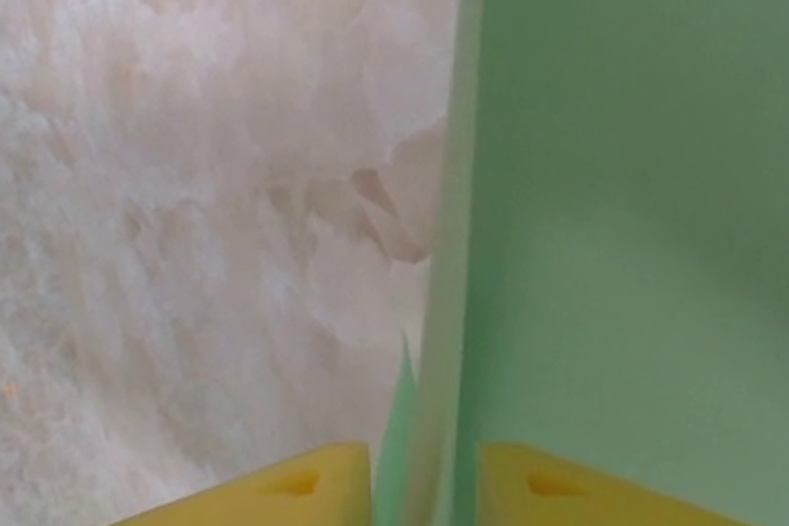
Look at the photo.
To face the green paper seen at x=777, y=286 head-on, the arm should shift in its camera frame up.
Seen from the wrist camera, the green paper seen at x=777, y=286 is offset from the fingertips by 0.05m right.
Along where the gripper points, the separation between its tips and the green paper seen at x=777, y=286 is 0.02m.
